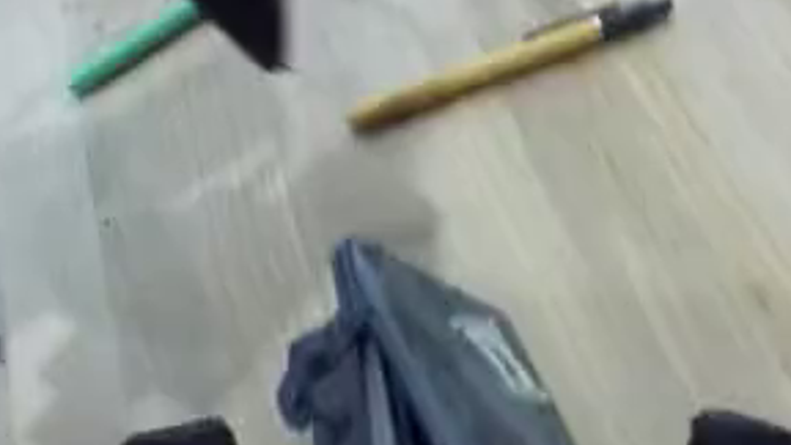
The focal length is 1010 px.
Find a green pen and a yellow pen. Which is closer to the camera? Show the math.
Green pen: pixel (155, 37), depth: about 46.8 cm
Yellow pen: pixel (619, 20), depth: about 42.3 cm
Depths: 42.3 < 46.8
Closer: yellow pen
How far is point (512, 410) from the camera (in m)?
0.290
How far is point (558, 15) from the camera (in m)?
0.441
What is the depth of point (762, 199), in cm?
38.2
